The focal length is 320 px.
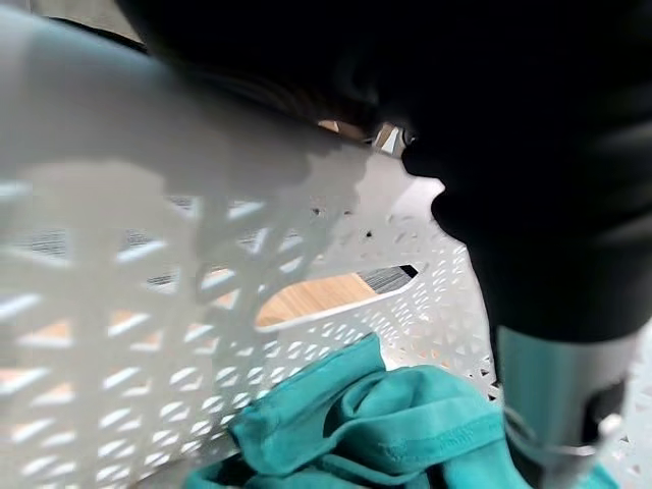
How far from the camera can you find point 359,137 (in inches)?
3.05

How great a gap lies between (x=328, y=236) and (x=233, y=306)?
0.112 feet

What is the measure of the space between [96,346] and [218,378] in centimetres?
4.6

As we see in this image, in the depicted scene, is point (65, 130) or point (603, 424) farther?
point (603, 424)

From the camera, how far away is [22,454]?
0.077 m

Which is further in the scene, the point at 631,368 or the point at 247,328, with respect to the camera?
the point at 247,328

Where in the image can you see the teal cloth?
[387,429]

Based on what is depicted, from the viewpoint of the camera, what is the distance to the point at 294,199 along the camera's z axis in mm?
78

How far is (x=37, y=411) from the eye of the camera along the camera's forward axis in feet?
0.234

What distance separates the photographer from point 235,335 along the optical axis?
10.0 cm

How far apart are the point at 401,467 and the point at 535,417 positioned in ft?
0.224

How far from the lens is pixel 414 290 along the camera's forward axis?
0.183 meters

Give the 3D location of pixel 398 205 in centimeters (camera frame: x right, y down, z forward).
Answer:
(2.2, -2.0, 10.8)

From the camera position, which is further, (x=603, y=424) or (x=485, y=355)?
(x=485, y=355)

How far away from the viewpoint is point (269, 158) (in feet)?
0.218

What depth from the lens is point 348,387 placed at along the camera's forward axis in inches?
6.25

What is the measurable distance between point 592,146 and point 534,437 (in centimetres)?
6.7

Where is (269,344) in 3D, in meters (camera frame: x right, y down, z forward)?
(-0.023, 0.030, 0.117)
